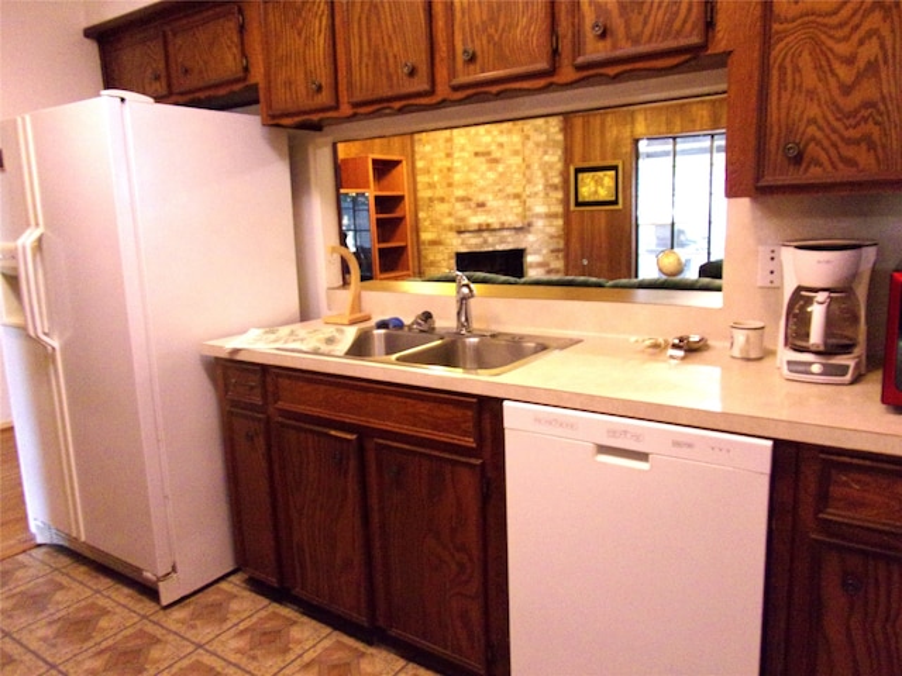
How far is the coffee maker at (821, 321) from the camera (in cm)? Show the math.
Edge pixels: (827, 240), (827, 384)
Physical span ≈ 32.7 cm
Span in pixels = 384 - 240 = 144 px
Focal length ≈ 650 px
Distance = focal length × physical span / span in pixels = 650 × 32.7 / 144 = 147.6 cm
